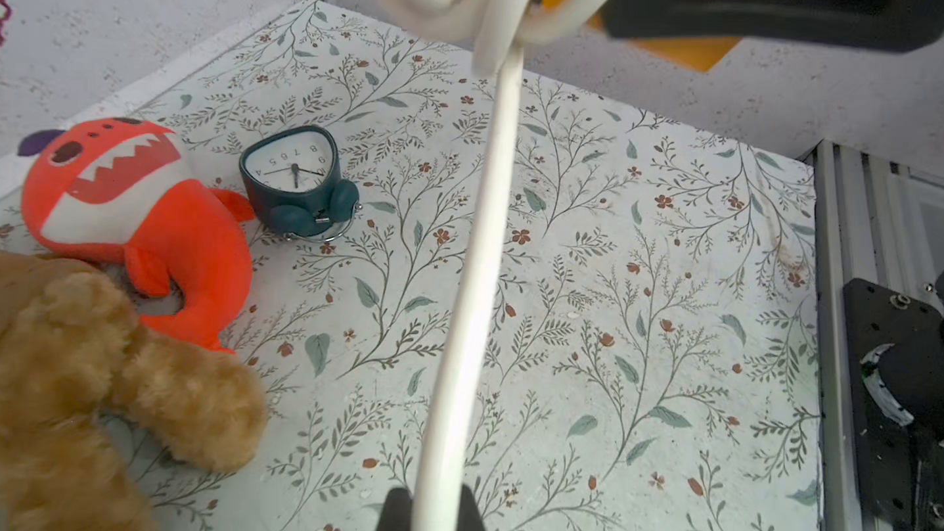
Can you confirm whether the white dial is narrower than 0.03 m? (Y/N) N
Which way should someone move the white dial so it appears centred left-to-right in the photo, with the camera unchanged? right
